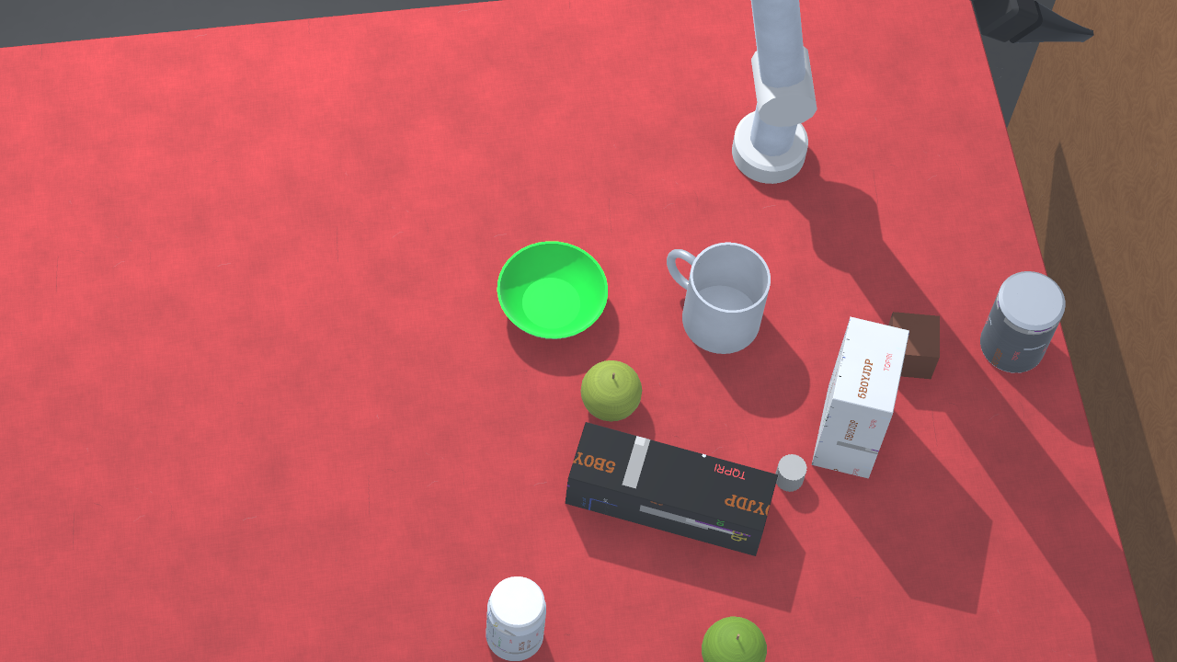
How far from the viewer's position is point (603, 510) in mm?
2661

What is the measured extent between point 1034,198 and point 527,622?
1.199 metres

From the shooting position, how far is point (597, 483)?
8.572ft

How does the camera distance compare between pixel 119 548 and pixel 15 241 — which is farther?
pixel 15 241

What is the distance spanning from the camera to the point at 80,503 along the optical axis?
2641mm

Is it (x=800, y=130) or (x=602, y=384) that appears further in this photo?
(x=800, y=130)

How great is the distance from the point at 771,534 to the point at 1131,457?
649mm

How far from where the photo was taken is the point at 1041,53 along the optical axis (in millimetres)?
3275

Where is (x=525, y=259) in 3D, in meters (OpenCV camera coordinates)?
(-0.071, -0.080, 2.786)

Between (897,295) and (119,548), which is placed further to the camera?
(897,295)

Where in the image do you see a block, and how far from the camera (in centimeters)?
(919,343), 273.1 centimeters

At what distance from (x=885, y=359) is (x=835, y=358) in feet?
0.611

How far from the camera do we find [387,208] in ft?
9.302

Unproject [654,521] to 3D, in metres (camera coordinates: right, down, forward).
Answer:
(0.071, 0.205, 2.650)

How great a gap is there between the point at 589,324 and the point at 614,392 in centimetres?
10.1

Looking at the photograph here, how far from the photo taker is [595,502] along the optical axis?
2648 millimetres

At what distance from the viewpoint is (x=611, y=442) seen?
2.636 meters

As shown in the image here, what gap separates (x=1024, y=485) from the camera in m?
2.715
